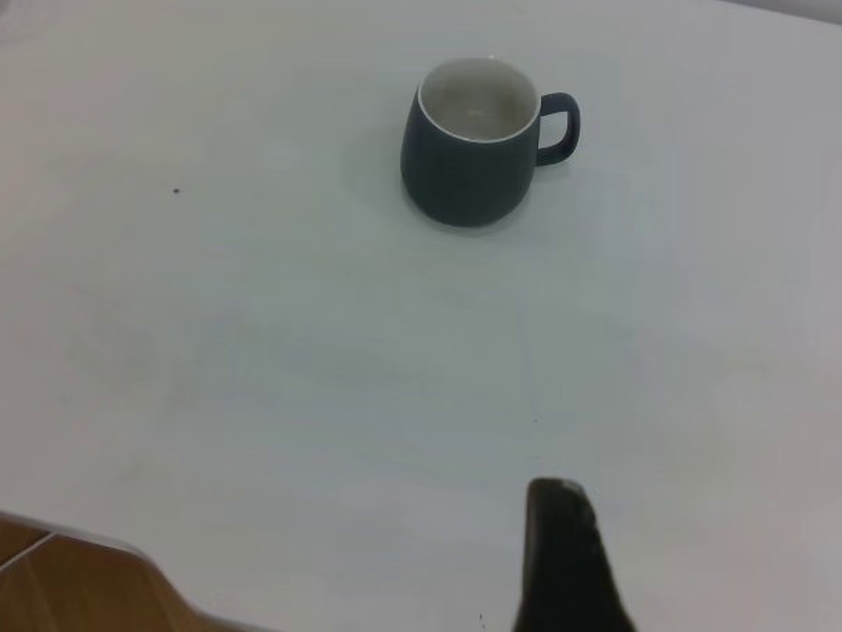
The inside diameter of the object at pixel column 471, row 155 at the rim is 7.9 centimetres.
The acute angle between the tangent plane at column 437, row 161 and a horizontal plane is 86°.
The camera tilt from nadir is 30°.
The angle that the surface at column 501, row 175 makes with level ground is 86°.
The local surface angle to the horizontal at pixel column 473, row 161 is 87°.
